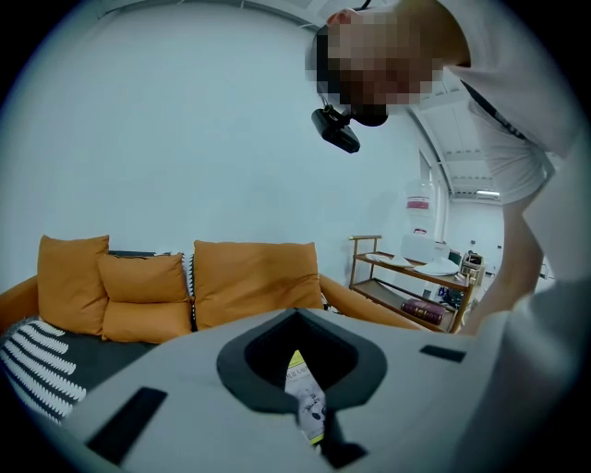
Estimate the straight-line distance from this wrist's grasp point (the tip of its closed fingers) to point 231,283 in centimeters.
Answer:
41.1

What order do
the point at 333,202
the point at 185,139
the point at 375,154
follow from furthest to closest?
the point at 375,154
the point at 333,202
the point at 185,139

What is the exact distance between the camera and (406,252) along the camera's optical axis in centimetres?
103.3

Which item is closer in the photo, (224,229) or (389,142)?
(224,229)

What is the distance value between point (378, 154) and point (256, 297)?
4.827ft

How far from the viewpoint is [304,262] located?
0.583m

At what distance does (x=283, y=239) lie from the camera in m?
0.763

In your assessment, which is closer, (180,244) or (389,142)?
(180,244)

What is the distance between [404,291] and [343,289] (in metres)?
0.618

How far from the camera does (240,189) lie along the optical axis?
613 mm

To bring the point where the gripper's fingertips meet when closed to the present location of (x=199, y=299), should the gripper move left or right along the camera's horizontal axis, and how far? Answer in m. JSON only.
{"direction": "left", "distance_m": 0.330}

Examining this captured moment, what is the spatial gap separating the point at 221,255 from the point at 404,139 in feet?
7.695

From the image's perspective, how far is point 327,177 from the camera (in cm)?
83.4

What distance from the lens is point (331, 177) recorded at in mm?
850

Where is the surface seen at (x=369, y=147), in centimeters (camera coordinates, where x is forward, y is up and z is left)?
(99.4, 78.8, -66.4)

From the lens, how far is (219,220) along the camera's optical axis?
0.589m

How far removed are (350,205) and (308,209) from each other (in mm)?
373

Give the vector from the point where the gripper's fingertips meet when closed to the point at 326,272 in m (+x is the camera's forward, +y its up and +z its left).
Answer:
(0.856, -0.198, -0.230)

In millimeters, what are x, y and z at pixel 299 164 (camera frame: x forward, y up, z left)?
(732, 413, -36)

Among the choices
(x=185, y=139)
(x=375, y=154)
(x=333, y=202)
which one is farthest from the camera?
(x=375, y=154)

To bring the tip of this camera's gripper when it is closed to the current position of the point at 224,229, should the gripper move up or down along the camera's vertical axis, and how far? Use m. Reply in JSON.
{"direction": "up", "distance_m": 0.092}

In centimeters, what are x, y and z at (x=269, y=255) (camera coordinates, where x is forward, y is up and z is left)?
(51.8, -6.6, 9.1)

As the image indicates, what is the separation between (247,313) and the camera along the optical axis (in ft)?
1.419

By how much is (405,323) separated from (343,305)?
258mm

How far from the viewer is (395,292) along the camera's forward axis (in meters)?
0.897

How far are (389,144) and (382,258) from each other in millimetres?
1263

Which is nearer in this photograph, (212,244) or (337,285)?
(212,244)
